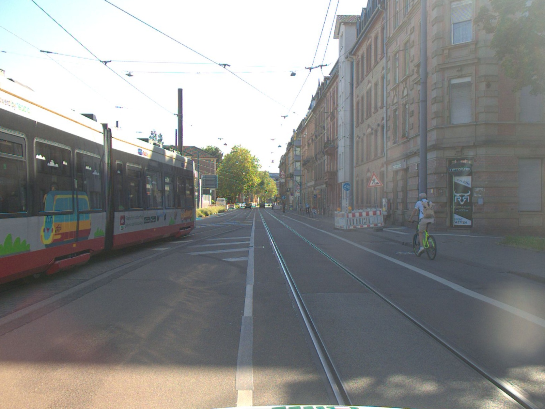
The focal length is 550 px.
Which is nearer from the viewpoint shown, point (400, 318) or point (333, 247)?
point (400, 318)

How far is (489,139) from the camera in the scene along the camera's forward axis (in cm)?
2469

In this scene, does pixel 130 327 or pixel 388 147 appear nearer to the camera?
pixel 130 327

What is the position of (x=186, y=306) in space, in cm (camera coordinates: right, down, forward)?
(-128, 144, 819)

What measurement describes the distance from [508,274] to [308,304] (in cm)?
598

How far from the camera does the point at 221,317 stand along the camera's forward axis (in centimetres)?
726

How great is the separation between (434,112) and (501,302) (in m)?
19.3

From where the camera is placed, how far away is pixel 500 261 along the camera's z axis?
14.2 meters

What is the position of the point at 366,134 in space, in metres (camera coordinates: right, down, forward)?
(7.56, -5.40, 44.01)

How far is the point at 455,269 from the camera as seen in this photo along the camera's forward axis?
1271cm

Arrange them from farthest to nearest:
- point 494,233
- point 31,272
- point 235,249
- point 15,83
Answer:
1. point 494,233
2. point 235,249
3. point 31,272
4. point 15,83

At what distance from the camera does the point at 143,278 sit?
1073 centimetres

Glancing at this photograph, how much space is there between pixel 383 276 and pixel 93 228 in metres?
6.49

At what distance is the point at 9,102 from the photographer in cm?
845

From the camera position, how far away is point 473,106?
2521 cm

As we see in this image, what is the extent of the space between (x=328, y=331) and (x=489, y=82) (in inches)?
845

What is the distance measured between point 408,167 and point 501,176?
8.08 metres

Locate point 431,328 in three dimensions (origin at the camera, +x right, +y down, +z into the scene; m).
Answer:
(1.97, 1.47, 6.77)

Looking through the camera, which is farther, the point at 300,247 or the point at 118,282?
the point at 300,247

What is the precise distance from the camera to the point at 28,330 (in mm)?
6532

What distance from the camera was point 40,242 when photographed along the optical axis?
954 centimetres

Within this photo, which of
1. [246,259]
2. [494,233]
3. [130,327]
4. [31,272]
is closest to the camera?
[130,327]

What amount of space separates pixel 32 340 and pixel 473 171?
74.9ft
